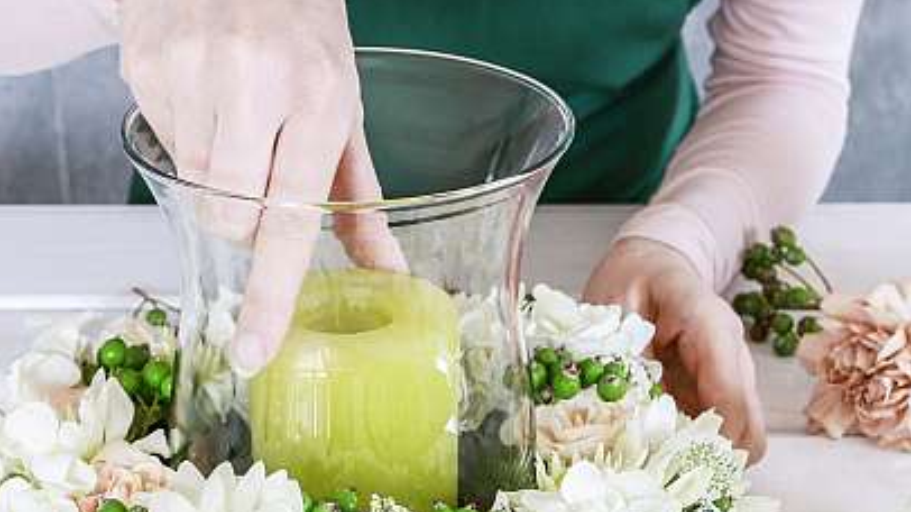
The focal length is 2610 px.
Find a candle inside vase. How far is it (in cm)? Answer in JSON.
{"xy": [364, 389], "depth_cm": 99.8}
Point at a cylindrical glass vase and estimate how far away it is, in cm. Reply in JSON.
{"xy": [389, 311], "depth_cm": 101.0}
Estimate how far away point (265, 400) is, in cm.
101.0
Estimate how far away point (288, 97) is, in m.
0.991
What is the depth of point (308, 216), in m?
0.960
